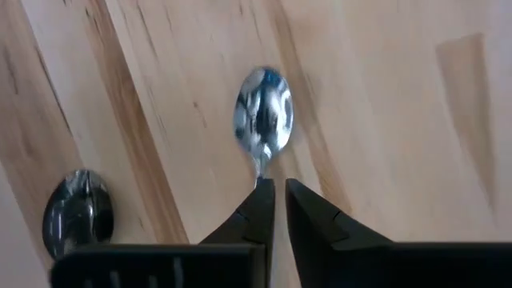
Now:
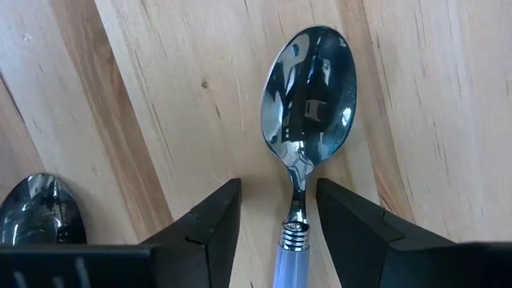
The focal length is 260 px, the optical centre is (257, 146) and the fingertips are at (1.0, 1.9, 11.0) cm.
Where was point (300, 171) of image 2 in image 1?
[261, 159]
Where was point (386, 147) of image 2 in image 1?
[319, 143]
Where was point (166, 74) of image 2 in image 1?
[169, 99]
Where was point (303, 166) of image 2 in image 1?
[263, 156]
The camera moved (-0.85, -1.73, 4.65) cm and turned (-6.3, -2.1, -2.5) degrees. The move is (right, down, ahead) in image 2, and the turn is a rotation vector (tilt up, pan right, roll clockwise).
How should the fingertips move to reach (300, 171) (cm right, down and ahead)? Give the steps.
In image 1: (261, 159)
Lens distortion: small
With the camera's turn undone = (261, 159) rotated by (6.3, 2.1, 2.5) degrees = (271, 131)
Parallax in y = 131 - 171 = -40 px
Pixels from centre = 131 - 146 = -15 px
Depth = (focal length * move down - pixels from centre * move ahead) / parallax = (260 * (-1.73) - (-15) * 4.65) / (-40) = (-449.8 - (-69.75)) / (-40) = -380.05 / (-40) = 9.5 cm
Right of the camera = (x - centre x) * depth / focal length = (300 - 257) * 9.5 / 260 = 1.6 cm
Down from the camera = (y - centre y) * depth / focal length = (171 - 146) * 9.5 / 260 = 0.9 cm
From the fingertips = (right, down, depth) - fingertips = (1.6, 0.9, 9.5) - (1.0, 1.9, 11.0) = (0.6, -1.0, -1.5) cm
Between the fingers? maybe
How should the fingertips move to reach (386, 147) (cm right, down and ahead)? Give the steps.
In image 1: (319, 143)
Lens distortion: small
With the camera's turn undone = (319, 143) rotated by (6.3, 2.1, 2.5) degrees = (330, 117)
Parallax in x = 330 - 386 = -56 px
Pixels from centre = 330 - 257 = 73 px
Depth = (focal length * move right - pixels from centre * move ahead) / parallax = (260 * (-0.85) - 73 * 4.65) / (-56) = (-221 - 339.45) / (-56) = -560.45 / (-56) = 10.0 cm
Right of the camera = (x - centre x) * depth / focal length = (386 - 257) * 10.0 / 260 = 5.0 cm
Down from the camera = (y - centre y) * depth / focal length = (147 - 146) * 10.0 / 260 = 0.0 cm
From the fingertips = (right, down, depth) - fingertips = (5.0, 0.0, 10.0) - (1.0, 1.9, 11.0) = (4.0, -1.9, -1.0) cm
Between the fingers? no
